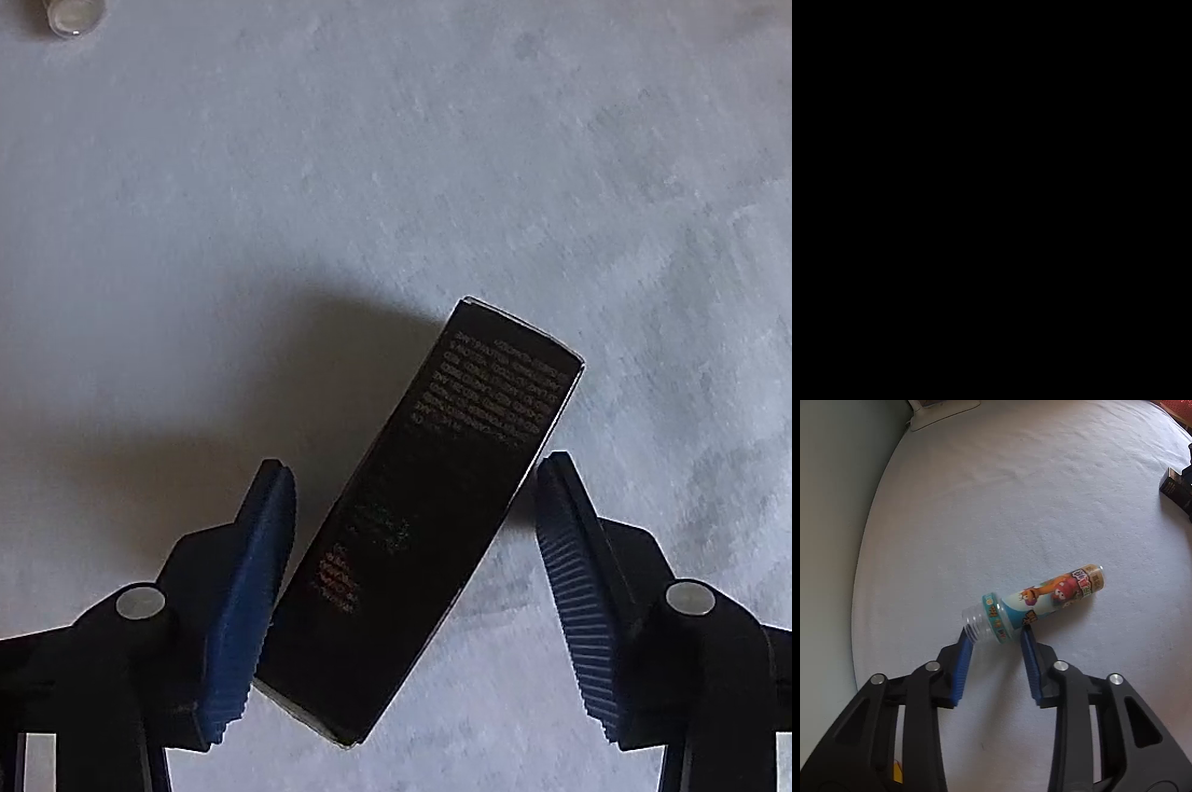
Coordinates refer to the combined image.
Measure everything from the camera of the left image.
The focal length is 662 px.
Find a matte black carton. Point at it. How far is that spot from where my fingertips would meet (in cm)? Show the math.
Where the fingertips would meet: at (418, 496), depth ≈ 12.9 cm
Matte black carton: at (426, 526), depth ≈ 10.3 cm
Ahead = object depth − fingertip depth = 10.3 − 12.9 = -2.6 cm
Right of the fingertips ≈ 0.1 cm
Down from the fingertips ≈ -0.2 cm
Total distance = √(ahead² + right² + down²) = √((-2.6)² + 0.1² + (-0.2)²) = 2.6 cm
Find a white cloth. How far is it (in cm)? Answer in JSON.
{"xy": [729, 96], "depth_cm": 14.1}
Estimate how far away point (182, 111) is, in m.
0.15
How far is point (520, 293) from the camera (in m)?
0.13
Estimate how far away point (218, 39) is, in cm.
16.1
